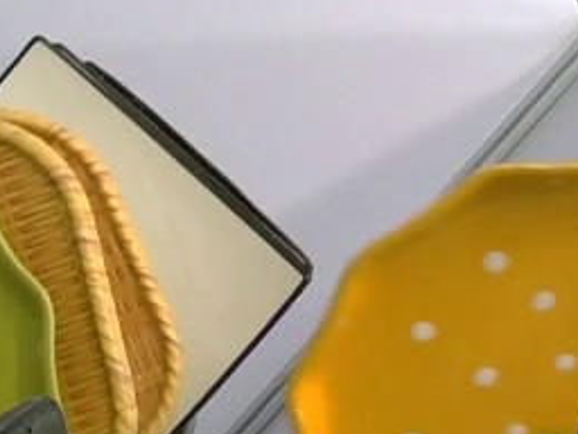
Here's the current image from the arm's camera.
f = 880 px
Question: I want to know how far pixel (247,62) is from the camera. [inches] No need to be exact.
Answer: 34

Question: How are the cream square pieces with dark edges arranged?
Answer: Stacked on top of each other

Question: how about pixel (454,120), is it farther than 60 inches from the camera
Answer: no

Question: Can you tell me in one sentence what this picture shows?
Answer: A yellow-orange plate with white dots sits on the right, while woven wicker pieces and part of a green dish rest on cream, dark-edged square pieces on the left, all over a pale surface.

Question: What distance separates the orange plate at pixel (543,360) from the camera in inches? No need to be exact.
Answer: 13

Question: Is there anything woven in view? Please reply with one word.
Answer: Yes

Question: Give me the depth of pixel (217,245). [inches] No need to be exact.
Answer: 20

